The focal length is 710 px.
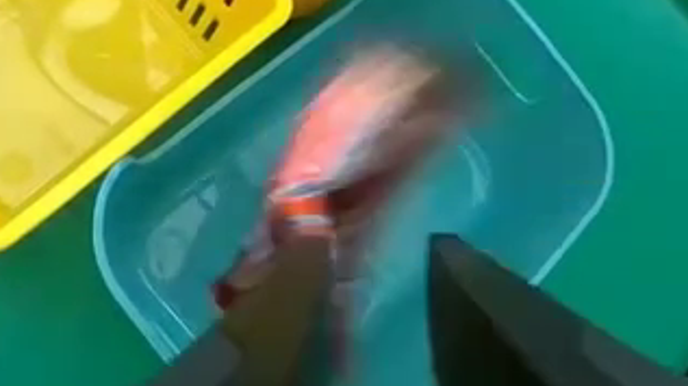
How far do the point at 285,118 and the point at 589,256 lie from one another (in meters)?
0.14

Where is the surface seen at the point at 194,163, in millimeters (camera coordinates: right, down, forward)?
(-51, -10, 238)

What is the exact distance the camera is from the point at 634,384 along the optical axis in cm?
6.4

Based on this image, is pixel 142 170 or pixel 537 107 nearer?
pixel 142 170

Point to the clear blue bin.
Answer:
[548, 176]

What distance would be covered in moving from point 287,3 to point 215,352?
0.504 ft

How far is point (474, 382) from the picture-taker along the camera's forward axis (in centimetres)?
8.7

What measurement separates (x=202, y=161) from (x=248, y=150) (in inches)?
0.71

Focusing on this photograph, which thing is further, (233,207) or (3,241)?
(233,207)

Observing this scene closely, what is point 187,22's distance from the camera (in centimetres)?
24.5

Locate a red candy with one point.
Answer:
[352,133]

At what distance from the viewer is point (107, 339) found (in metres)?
0.23

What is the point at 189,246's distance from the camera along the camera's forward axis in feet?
0.78

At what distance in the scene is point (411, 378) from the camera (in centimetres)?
21.2

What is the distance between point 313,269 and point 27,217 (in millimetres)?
111

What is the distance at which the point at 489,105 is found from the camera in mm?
264

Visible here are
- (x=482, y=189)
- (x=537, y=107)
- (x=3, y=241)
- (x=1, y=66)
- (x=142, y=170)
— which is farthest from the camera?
(x=482, y=189)

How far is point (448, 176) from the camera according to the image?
0.28 m

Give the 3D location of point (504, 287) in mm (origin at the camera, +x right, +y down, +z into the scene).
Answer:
(19, 11, 85)
